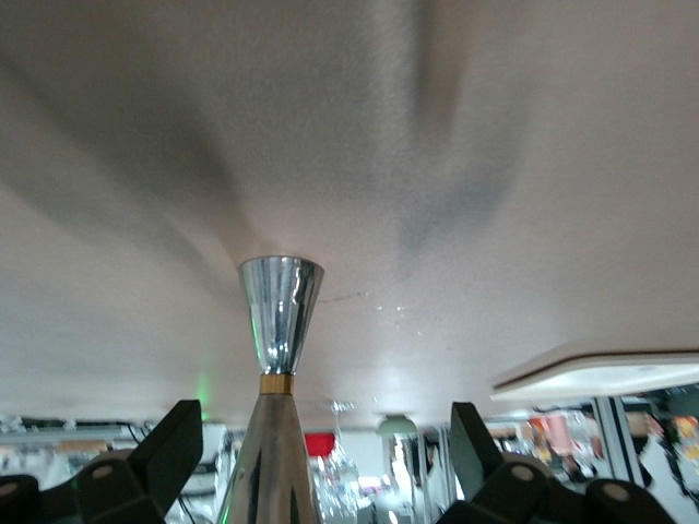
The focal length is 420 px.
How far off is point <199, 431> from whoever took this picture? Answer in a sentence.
Its depth is about 14.9 cm.
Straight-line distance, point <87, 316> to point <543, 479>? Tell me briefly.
roughly 25.7 cm
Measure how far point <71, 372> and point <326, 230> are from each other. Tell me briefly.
About 40.1 cm.
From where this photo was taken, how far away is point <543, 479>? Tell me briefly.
Looks like 10.3 cm.
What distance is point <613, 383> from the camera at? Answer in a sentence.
It's 57.5 cm away.
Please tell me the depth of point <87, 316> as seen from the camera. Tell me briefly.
Around 25.3 cm.
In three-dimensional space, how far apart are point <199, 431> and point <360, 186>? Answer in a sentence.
I'd say 10.3 cm.
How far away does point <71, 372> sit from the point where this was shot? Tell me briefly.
About 42.6 cm from the camera.
